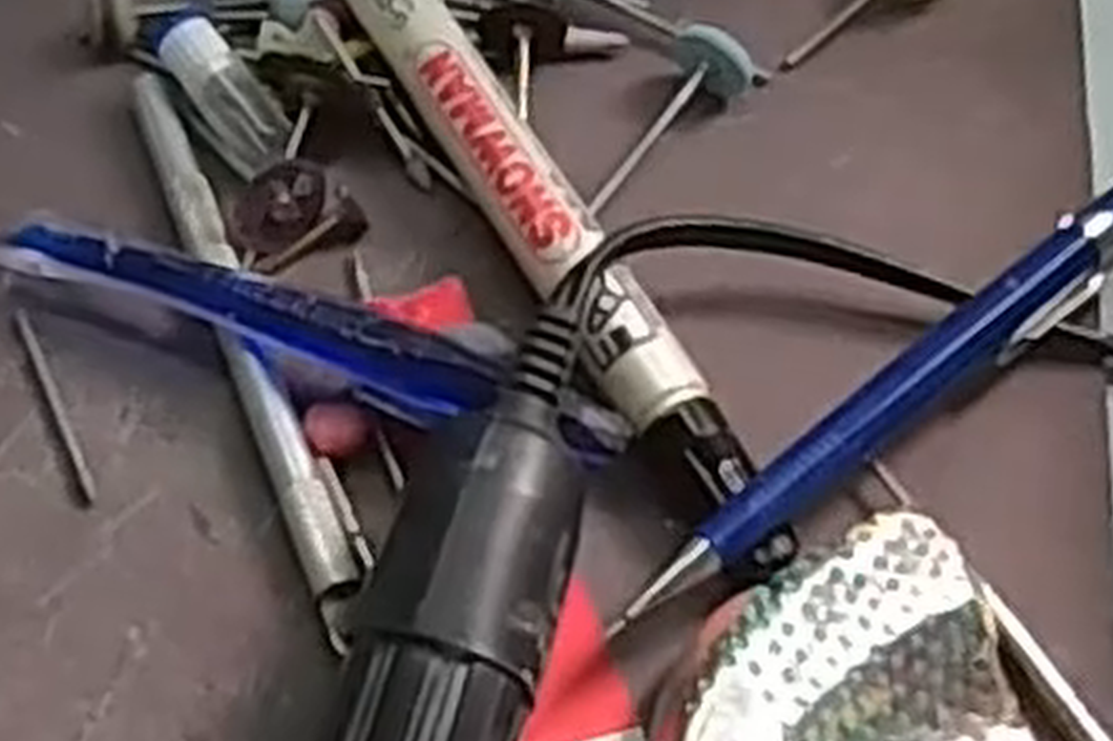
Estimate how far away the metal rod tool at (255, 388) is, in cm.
28.9
